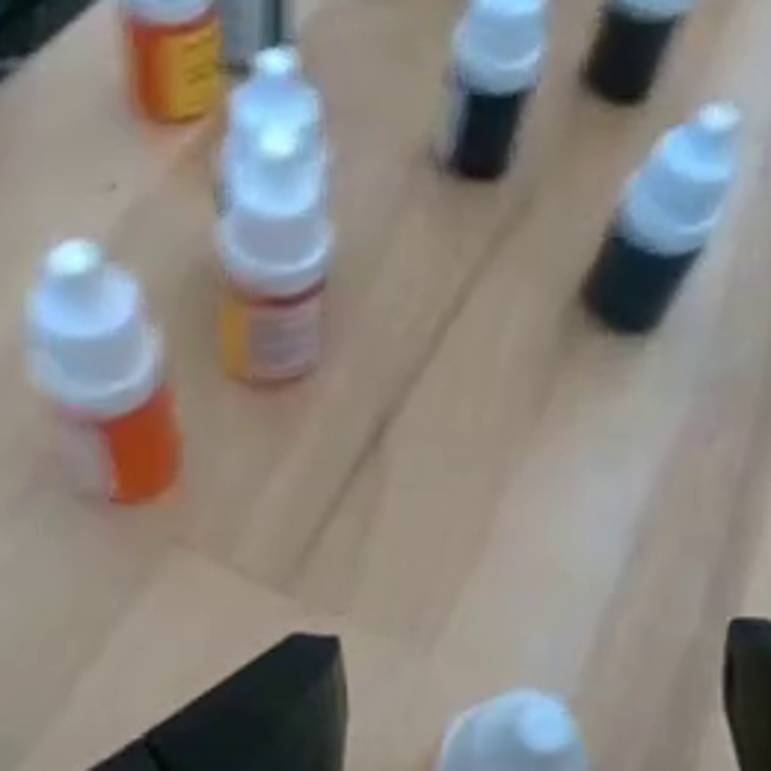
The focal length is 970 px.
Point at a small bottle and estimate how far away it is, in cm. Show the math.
Location: (662, 220)
Endpoints: (609, 327), (720, 104)
Span in the image = √((720 − 609)² + (327 − 104)²) = 249 px
True span ≈ 4.8 cm
Depth = focal length × true span / span in the image = 970 × 4.8 / 249 = 18.7 cm
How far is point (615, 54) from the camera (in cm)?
23.0
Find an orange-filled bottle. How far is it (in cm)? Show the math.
Location: (167, 7)
Endpoints: (121, 40), (219, 31)
Span in the image = √((219 − 121)² + (40 − 31)²) = 98 px
True span ≈ 2.0 cm
Depth = focal length × true span / span in the image = 970 × 2.0 / 98 = 19.8 cm
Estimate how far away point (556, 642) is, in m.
0.16
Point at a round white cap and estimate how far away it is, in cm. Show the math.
Location: (90, 333)
Endpoints: (94, 244), (94, 413)
Span in the image = 413 − 244 = 169 px
True span ≈ 2.4 cm
Depth = focal length × true span / span in the image = 970 × 2.4 / 169 = 13.8 cm
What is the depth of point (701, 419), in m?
0.19
